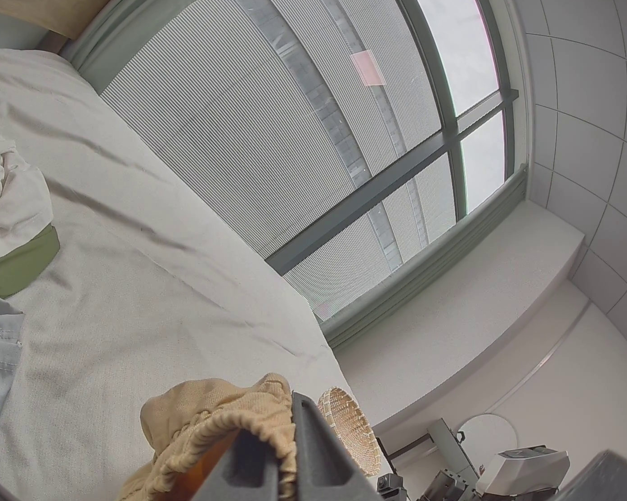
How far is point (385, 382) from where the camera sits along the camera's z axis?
1.75 m

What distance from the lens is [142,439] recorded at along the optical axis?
0.16m

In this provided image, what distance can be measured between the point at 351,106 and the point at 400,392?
2067mm

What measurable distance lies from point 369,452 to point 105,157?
43.95 inches

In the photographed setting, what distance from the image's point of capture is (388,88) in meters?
1.26

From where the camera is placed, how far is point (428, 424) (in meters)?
1.87

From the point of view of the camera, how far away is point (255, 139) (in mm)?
1134

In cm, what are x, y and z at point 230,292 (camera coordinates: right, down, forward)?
(-23.5, 11.8, 62.8)

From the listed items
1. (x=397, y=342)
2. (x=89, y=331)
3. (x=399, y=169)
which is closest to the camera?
(x=89, y=331)

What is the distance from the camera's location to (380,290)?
1896 millimetres

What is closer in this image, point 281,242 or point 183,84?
point 183,84

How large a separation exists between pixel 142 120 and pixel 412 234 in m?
1.94

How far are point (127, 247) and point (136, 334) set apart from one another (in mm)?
183

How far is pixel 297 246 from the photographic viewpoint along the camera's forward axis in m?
1.51

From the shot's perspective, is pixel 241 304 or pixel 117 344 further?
pixel 241 304

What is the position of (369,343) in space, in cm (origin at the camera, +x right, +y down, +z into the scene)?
(53.2, 83.2, 201.9)

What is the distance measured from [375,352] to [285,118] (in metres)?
1.91

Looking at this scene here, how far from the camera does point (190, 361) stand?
32.0 centimetres

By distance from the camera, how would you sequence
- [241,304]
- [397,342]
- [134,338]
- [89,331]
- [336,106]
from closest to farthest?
1. [89,331]
2. [134,338]
3. [241,304]
4. [336,106]
5. [397,342]

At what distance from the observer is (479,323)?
5.634ft

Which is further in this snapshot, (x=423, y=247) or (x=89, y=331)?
(x=423, y=247)

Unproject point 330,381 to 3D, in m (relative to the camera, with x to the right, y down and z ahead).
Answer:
(0.086, 0.554, 0.904)

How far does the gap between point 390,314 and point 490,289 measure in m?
0.96
